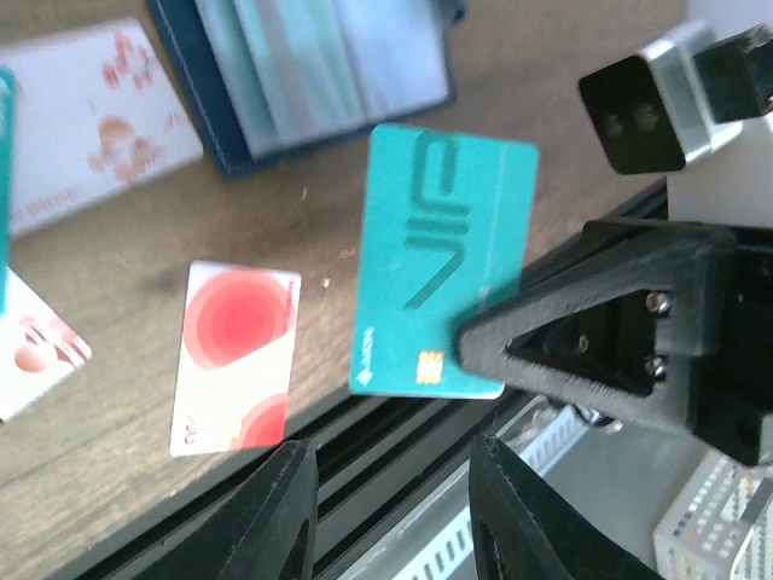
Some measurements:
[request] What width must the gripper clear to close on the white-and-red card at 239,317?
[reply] 5.4 centimetres.
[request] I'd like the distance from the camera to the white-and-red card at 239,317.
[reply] 22.0 centimetres.
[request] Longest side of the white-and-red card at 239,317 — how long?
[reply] 8.6 centimetres.
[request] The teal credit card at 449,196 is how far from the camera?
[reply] 15.0 centimetres.
